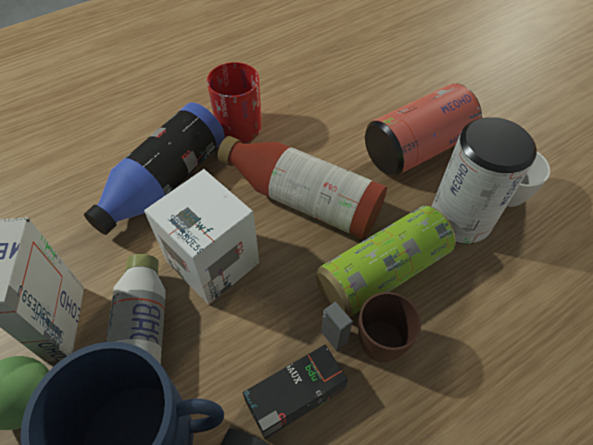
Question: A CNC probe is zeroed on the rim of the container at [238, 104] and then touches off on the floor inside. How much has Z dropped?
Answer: 0.070 m

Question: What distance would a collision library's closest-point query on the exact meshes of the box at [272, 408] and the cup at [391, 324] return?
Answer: 0.028 m

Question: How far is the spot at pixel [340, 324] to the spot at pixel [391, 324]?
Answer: 0.073 m

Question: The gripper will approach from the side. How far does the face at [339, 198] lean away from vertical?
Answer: 53°

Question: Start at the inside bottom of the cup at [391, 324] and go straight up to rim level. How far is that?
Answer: 0.047 m

